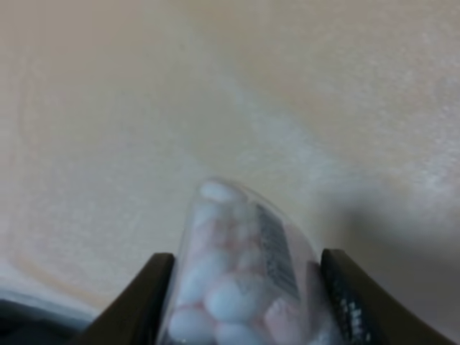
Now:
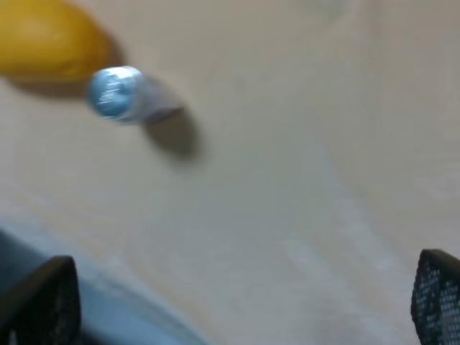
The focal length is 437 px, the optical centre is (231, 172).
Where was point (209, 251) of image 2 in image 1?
[109, 233]
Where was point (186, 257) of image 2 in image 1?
[83, 248]
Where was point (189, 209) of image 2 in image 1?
[63, 186]
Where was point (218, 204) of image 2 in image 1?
[99, 169]
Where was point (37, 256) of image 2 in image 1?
out of view
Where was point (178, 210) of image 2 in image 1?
[49, 191]
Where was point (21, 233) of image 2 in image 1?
out of view
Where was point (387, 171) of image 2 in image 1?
[316, 62]
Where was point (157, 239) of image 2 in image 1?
[38, 234]
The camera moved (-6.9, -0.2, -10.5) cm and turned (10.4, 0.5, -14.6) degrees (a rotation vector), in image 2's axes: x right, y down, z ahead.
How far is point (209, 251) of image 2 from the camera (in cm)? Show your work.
Same point in image 1: (109, 233)
Lens distortion: small
Without the rotation = (109, 233) rotated by (-10.4, -0.5, 14.6) degrees = (78, 281)
Disparity in x = 78 - 209 = -131 px
Pixels from centre = 78 - 231 = -153 px
Depth = (focal length * move right - pixels from centre * move ahead) / disparity = (437 * (-6.9) - (-153) * (-10.5)) / (-131) = (-3015.3 - 1606.5) / (-131) = -4621.8 / (-131) = 35.3 cm
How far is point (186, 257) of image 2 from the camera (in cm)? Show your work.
Same point in image 1: (83, 248)
Lens distortion: small
Without the rotation = (83, 248) rotated by (-10.4, -0.5, 14.6) degrees = (47, 290)
Disparity in x = 47 - 186 = -139 px
Pixels from centre = 47 - 231 = -184 px
Depth = (focal length * move right - pixels from centre * move ahead) / disparity = (437 * (-6.9) - (-184) * (-10.5)) / (-139) = (-3015.3 - 1932) / (-139) = -4947.3 / (-139) = 35.6 cm
